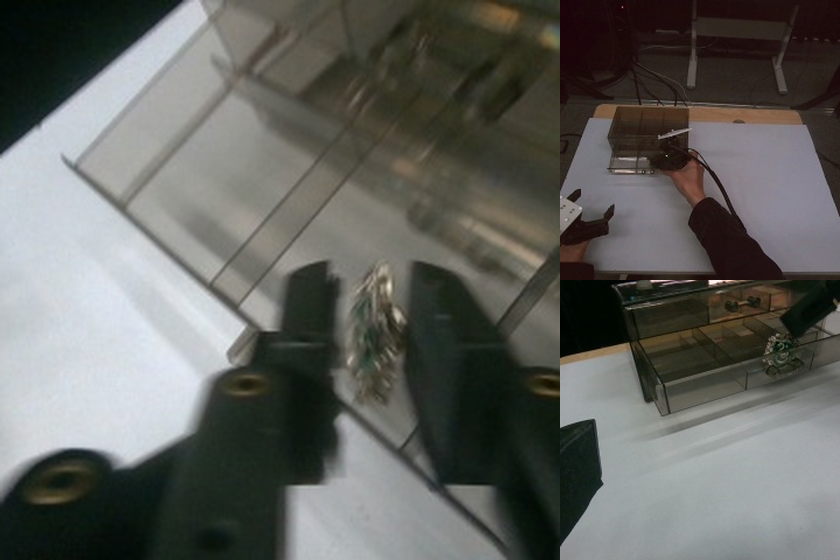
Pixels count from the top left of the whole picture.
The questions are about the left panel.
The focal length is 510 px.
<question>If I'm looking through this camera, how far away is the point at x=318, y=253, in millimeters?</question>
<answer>I'd say 205 millimeters.</answer>
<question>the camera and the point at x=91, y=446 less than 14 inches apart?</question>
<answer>yes</answer>
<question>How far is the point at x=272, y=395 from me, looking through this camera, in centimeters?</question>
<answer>7.0 centimeters from the camera.</answer>
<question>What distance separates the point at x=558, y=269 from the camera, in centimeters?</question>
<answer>17.0 centimeters or so.</answer>
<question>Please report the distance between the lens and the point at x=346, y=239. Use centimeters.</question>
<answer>About 20.3 centimeters.</answer>
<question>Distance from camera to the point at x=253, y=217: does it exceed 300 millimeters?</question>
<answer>no</answer>
